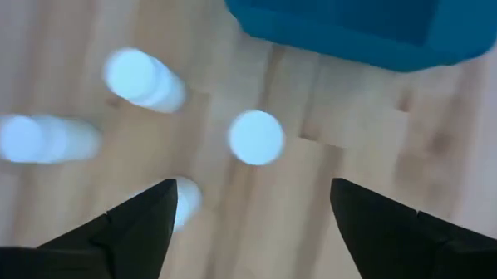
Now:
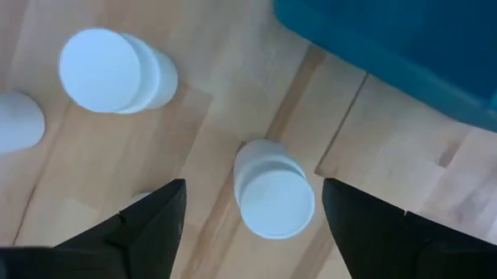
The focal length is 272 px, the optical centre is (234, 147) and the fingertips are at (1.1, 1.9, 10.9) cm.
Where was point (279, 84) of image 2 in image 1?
[256, 76]
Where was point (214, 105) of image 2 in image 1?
[213, 101]
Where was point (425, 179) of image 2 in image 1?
[394, 125]
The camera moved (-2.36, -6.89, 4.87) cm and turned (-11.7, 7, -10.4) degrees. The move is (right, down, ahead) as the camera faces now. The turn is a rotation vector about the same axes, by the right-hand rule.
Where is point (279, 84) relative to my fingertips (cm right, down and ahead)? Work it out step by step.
Same point in image 1: (256, 76)
Lens distortion: small
Without the rotation = (256, 76) rotated by (11.7, -7, 10.4) degrees = (242, 16)
Shift in y = 16 - 84 = -68 px
Pixels from centre = 16 - 147 = -131 px
Depth = (focal length * move down - pixels from centre * move ahead) / shift = (272 * (-6.89) - (-131) * 4.87) / (-68) = (-1874.08 - (-637.97)) / (-68) = -1236.11 / (-68) = 18.2 cm
Right of the camera = (x - centre x) * depth / focal length = (279 - 234) * 18.2 / 272 = 3.0 cm
Down from the camera = (y - centre y) * depth / focal length = (84 - 147) * 18.2 / 272 = -4.2 cm
Offset = (right, down, depth) - fingertips = (3.0, -4.2, 18.2) - (1.1, 1.9, 10.9) = (1.9, -6.1, 7.3) cm
Would the fingertips close on that exact spot? no
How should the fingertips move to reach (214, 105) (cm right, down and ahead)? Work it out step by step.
Same point in image 1: (213, 101)
Lens distortion: small
Without the rotation = (213, 101) rotated by (11.7, -7, 10.4) degrees = (192, 33)
Shift in y = 33 - 105 = -72 px
Pixels from centre = 33 - 147 = -114 px
Depth = (focal length * move down - pixels from centre * move ahead) / shift = (272 * (-6.89) - (-114) * 4.87) / (-72) = (-1874.08 - (-555.18)) / (-72) = -1318.9 / (-72) = 18.3 cm
Right of the camera = (x - centre x) * depth / focal length = (214 - 234) * 18.3 / 272 = -1.3 cm
Down from the camera = (y - centre y) * depth / focal length = (105 - 147) * 18.3 / 272 = -2.8 cm
Offset = (right, down, depth) - fingertips = (-1.3, -2.8, 18.3) - (1.1, 1.9, 10.9) = (-2.4, -4.7, 7.4) cm
Would the fingertips close on that exact spot? no
